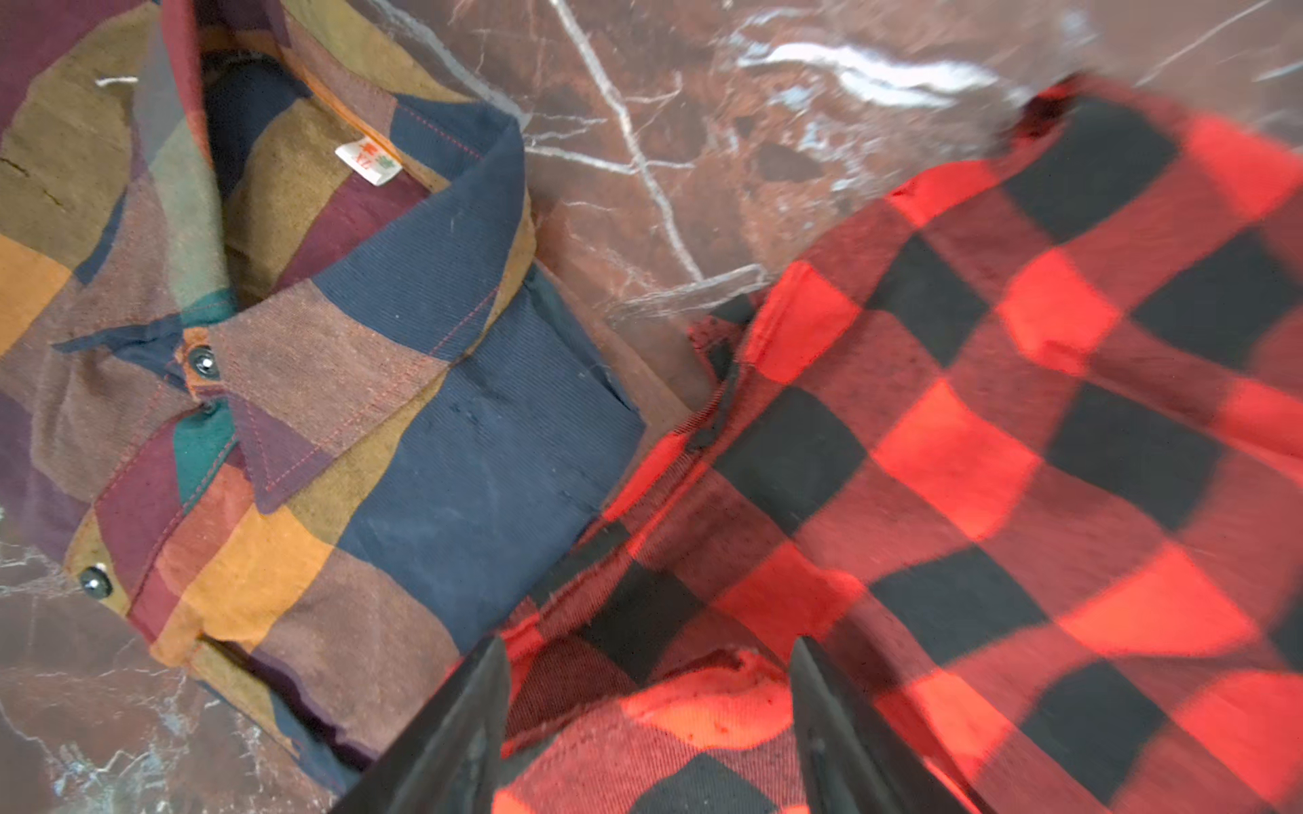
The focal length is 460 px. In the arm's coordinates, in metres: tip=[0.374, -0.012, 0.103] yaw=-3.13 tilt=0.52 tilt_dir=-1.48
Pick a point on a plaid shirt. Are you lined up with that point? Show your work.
Plaid shirt: pixel (316, 366)
Spot straight below the gripper: (653, 571)
Gap right in the image ~ -0.118 m
Gap up in the image ~ 0.067 m
Image right, in the arm's axes = (cos(yaw), sin(yaw)) = (cos(-3.13), sin(-3.13)) = (-1.000, -0.012)
Image up, in the arm's axes = (-sin(yaw), cos(yaw)) = (0.012, -1.000)
Move = gap right * image right + gap up * image up = -0.118 * (-1.000, -0.012) + 0.067 * (0.012, -1.000) = (0.119, -0.066) m
New position = tip + move = (0.374, -0.012) + (0.119, -0.066) = (0.493, -0.078) m
Distance to move = sqrt(0.119**2 + (-0.066)**2) = 0.136 m
Lined up (within 0.02 m)? 0.136 >= 0.02, so no
